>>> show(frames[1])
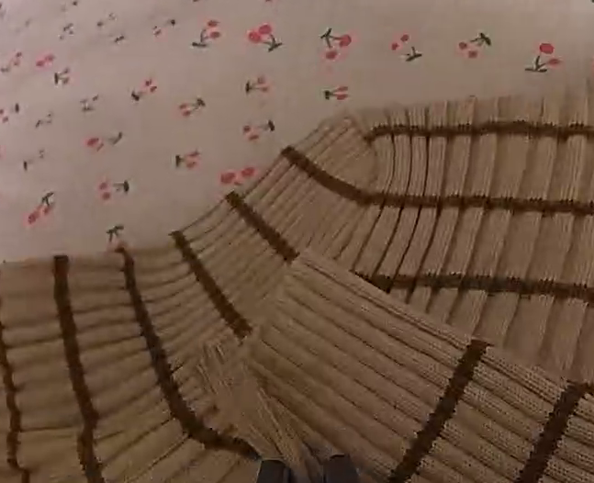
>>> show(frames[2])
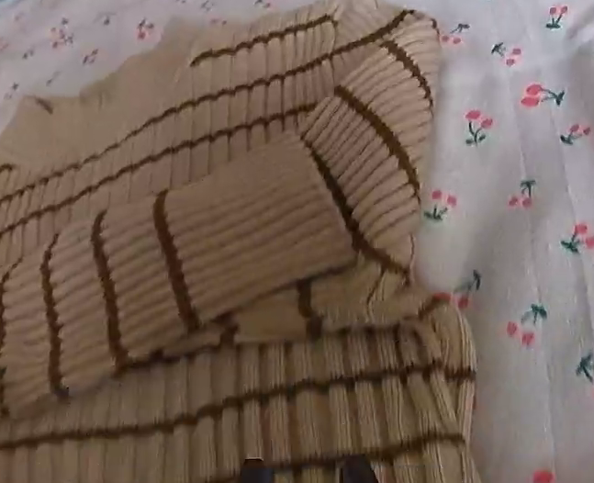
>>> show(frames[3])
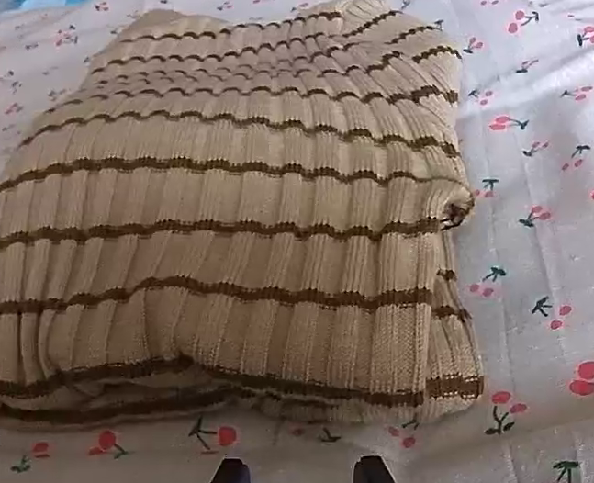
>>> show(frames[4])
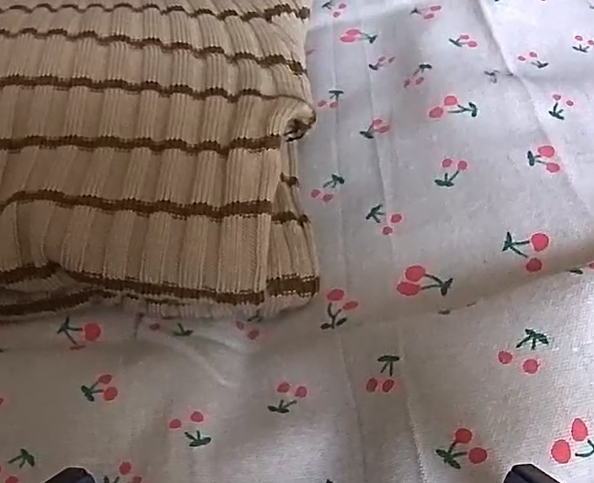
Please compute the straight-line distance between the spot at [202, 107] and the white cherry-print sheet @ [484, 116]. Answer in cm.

About 10.6 cm

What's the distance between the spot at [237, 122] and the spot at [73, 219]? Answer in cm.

About 6.3 cm

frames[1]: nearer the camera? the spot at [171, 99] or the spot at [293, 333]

The spot at [293, 333]

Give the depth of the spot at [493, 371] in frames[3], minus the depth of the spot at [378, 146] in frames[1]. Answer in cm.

-3.3 cm

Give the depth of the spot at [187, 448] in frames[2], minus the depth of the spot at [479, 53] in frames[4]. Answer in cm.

-6.5 cm

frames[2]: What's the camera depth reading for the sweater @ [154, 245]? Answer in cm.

About 25.8 cm

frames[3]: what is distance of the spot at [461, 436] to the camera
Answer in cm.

About 18.6 cm

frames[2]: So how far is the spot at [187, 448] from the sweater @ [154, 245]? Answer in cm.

About 7.9 cm

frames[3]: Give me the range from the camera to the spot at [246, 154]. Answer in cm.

About 23.0 cm

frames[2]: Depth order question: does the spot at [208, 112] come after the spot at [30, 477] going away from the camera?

Yes

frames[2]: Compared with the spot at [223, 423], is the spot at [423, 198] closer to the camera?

No

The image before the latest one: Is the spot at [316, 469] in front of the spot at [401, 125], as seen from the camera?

Yes

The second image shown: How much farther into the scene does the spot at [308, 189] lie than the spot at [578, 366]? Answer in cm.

About 6.6 cm

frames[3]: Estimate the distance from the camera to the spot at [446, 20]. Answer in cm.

About 38.0 cm

